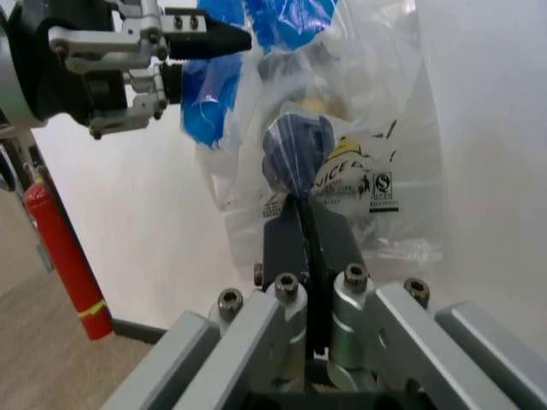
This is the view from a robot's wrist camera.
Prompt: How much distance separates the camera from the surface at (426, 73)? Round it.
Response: The camera is 33 cm from the surface at (426, 73).

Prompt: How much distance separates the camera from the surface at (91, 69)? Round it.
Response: The camera is 17 cm from the surface at (91, 69).

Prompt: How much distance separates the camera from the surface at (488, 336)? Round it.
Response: The camera is 6 cm from the surface at (488, 336).

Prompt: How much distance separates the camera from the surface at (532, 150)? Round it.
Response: The camera is 31 cm from the surface at (532, 150).

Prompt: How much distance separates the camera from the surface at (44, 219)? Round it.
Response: The camera is 89 cm from the surface at (44, 219).

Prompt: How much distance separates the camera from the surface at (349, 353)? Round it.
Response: The camera is 9 cm from the surface at (349, 353).

